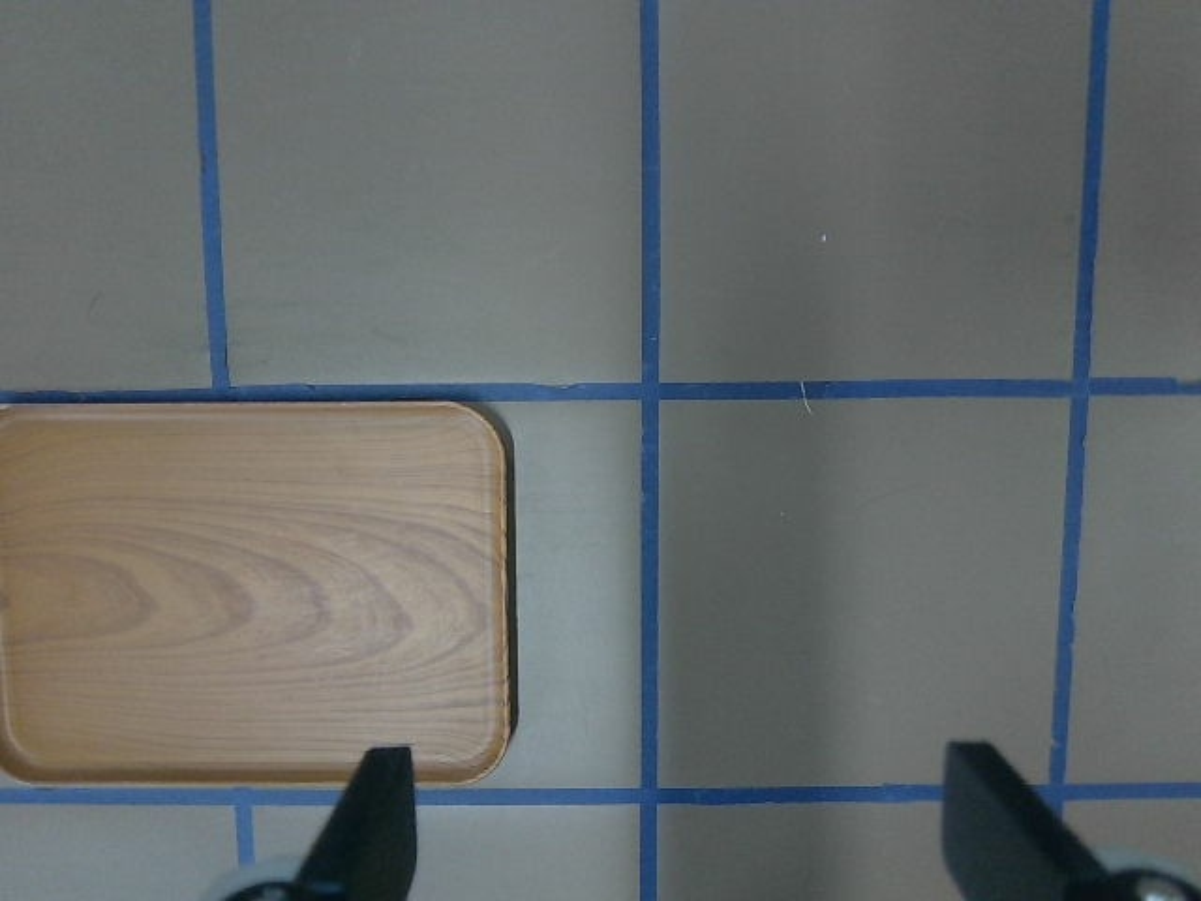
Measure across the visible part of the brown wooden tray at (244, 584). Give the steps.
Actual span ≈ 22.3 cm
Edge pixels: (257, 406), (257, 783)
Span in pixels = 783 - 406 = 377 px
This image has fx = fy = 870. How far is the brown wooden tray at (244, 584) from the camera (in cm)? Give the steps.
Depth = focal length · actual span / span in pixels = 870 · 22.3 / 377 = 51.5 cm
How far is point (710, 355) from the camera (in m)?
0.488
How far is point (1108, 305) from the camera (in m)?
0.484
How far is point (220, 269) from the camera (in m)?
0.485
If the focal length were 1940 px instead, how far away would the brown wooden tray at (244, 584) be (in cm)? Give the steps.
Depth = focal length · actual span / span in pixels = 1940 · 22.3 / 377 = 114.8 cm
